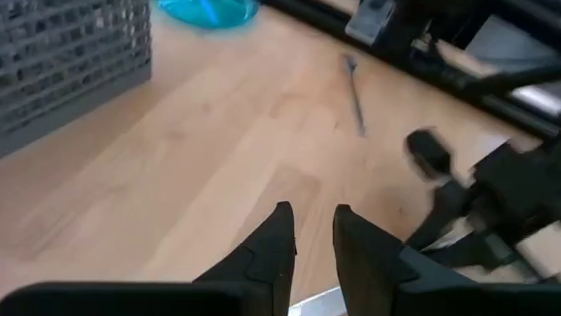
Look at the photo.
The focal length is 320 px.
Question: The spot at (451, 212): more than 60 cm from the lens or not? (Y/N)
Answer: N.

